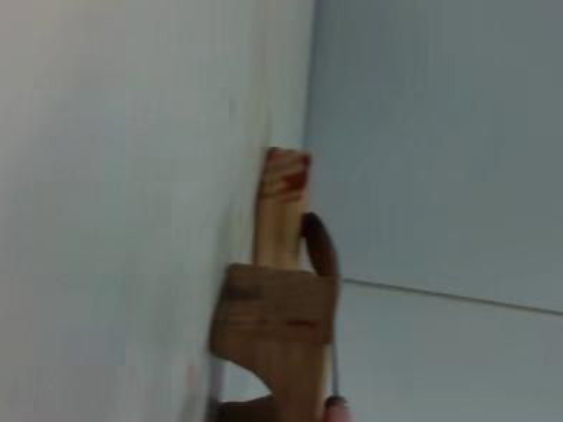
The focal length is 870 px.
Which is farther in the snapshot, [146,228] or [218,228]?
[218,228]

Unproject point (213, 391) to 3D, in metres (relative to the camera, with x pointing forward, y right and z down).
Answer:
(0.240, -0.019, 0.050)

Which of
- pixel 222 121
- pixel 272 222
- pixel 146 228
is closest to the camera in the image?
pixel 146 228

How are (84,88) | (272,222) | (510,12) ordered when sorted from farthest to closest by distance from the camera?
(510,12), (272,222), (84,88)

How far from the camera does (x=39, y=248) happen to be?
0.289ft

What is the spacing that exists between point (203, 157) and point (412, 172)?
37.1 centimetres

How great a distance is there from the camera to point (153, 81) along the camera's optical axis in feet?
0.42

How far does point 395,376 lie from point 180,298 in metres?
0.52

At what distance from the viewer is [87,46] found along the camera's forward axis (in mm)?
97

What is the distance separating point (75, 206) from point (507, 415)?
62.7 cm

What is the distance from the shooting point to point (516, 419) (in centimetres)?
67.7

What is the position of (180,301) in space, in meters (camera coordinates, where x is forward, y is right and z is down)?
(0.171, -0.020, 0.018)

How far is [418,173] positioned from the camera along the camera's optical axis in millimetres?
537

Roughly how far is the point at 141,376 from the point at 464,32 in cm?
36.9

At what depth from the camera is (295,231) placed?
0.950ft

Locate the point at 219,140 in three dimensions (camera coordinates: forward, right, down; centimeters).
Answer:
(19.9, -1.4, -1.6)

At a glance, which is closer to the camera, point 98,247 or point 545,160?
point 98,247

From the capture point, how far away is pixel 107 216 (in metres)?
0.11

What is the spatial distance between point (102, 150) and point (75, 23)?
0.061 ft

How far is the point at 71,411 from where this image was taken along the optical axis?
0.347ft

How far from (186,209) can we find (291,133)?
0.26m

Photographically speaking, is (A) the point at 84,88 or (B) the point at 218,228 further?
(B) the point at 218,228

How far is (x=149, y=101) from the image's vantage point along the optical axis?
0.13 m
